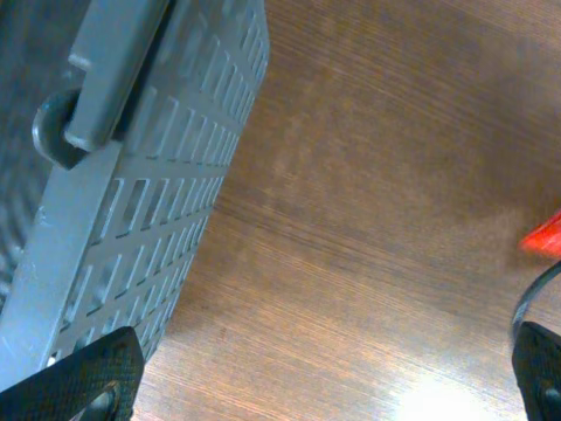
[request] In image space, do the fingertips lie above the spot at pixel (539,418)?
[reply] yes
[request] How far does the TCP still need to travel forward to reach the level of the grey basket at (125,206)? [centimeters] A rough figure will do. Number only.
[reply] 7
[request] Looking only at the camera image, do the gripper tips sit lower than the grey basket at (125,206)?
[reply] yes
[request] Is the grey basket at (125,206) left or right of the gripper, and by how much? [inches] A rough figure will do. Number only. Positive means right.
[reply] -3
